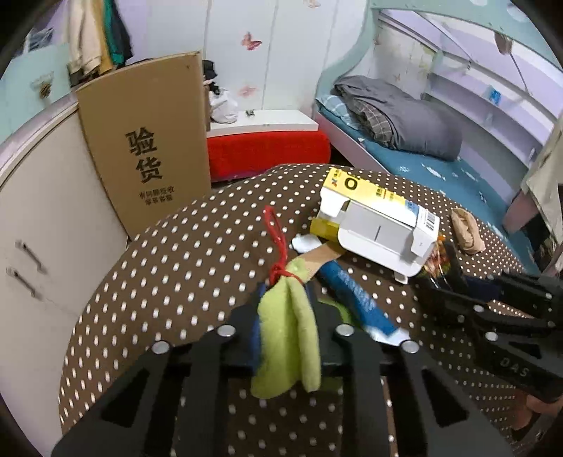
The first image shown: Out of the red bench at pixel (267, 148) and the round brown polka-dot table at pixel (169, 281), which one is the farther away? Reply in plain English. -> The red bench is more distant.
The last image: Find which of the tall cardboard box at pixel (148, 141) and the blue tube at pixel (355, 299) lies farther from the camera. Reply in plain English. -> Looks like the tall cardboard box.
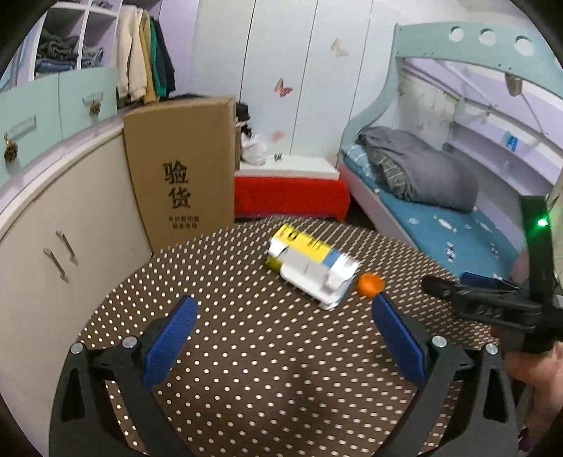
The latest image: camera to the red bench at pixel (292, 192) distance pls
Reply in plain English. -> Depth: 51.5 in.
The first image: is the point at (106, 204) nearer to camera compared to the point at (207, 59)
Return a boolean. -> True
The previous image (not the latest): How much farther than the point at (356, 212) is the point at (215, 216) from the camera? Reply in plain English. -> About 1.2 in further away.
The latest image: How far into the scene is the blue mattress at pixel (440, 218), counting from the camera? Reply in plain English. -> The blue mattress at pixel (440, 218) sits about 40.4 in away.
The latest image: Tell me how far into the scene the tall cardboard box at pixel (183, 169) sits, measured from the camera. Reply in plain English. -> Roughly 30.0 in.
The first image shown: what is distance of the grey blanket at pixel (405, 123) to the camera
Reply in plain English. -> 36.4 in.
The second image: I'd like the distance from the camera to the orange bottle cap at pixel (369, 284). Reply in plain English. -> Estimated at 9.2 in.
